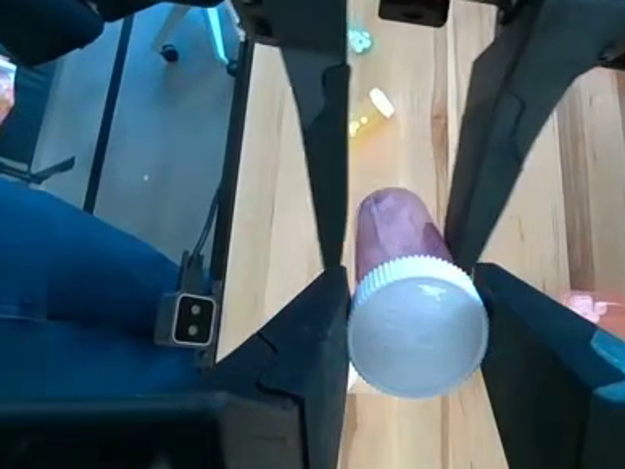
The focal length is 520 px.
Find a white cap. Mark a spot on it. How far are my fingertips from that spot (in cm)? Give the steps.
Where the fingertips would meet: at (417, 285), depth ≈ 10.9 cm
White cap: at (418, 318), depth ≈ 9.3 cm
Forward = object depth − fingertip depth = 9.3 − 10.9 = -1.6 cm
Right of the fingertips ≈ -0.1 cm
Down from the fingertips ≈ 0.3 cm
Total distance = √(forward² + right² + down²) = √((-1.6)² + (-0.1)² + 0.3²) = 1.6 cm
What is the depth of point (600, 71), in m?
0.391
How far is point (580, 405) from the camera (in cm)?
6.1
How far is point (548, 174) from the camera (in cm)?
38.6
